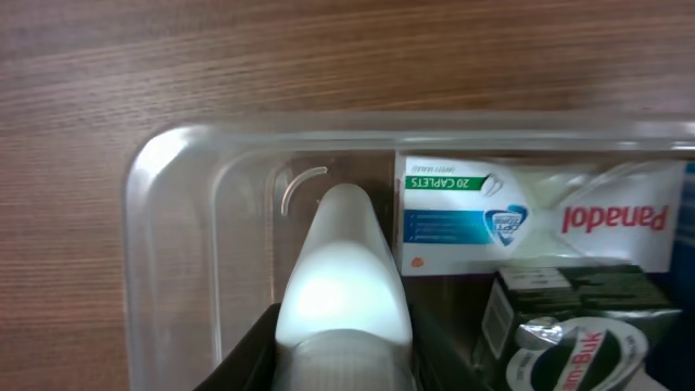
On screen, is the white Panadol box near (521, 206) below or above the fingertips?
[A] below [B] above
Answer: [B] above
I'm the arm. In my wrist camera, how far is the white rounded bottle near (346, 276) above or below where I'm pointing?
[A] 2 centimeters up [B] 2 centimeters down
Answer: [A] 2 centimeters up
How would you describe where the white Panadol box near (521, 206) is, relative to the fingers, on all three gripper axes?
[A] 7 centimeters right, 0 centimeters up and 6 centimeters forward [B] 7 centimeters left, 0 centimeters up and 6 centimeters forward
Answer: [A] 7 centimeters right, 0 centimeters up and 6 centimeters forward
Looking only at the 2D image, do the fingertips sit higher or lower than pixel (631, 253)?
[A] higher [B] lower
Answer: [B] lower
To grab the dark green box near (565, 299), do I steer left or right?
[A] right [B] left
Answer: [A] right
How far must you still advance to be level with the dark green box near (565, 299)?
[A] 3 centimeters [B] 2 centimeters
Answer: [A] 3 centimeters
